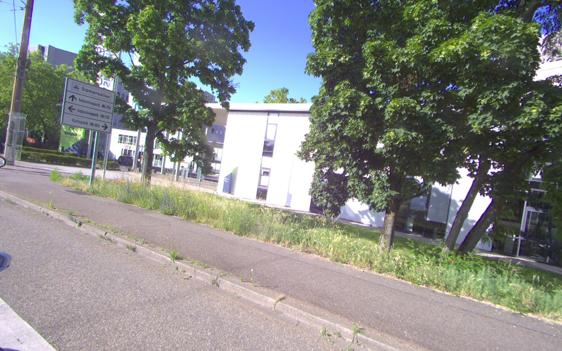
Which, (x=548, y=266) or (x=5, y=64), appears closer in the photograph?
(x=548, y=266)

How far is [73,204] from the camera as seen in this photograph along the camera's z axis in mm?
8258

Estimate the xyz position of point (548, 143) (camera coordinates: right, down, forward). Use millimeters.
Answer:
(5722, -819, 6196)

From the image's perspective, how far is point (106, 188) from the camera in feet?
38.6

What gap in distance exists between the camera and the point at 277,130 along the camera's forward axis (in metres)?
25.1

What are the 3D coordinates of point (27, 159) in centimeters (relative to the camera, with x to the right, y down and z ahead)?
(-2356, -209, 2670)

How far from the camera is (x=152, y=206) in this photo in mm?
9286

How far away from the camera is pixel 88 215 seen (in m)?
7.06

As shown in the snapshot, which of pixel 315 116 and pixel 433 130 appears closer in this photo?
pixel 433 130

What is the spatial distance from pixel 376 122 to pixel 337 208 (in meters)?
4.63

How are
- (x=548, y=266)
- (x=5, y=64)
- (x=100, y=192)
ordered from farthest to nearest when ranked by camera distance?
(x=5, y=64)
(x=548, y=266)
(x=100, y=192)

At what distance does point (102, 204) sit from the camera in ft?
29.4

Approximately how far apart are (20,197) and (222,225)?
19.4 ft

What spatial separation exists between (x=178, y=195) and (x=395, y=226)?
703cm

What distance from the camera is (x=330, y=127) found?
6.06 metres

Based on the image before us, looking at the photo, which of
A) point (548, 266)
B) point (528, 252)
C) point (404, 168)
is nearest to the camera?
point (404, 168)

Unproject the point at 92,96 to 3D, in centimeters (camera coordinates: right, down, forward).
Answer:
(-789, -347, 1201)

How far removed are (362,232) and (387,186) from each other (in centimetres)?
826

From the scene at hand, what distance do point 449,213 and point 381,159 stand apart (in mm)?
13258

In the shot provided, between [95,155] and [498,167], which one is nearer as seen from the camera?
[498,167]

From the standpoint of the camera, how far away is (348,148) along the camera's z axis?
680cm

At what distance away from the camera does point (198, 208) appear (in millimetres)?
8786

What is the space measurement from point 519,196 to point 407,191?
445 centimetres
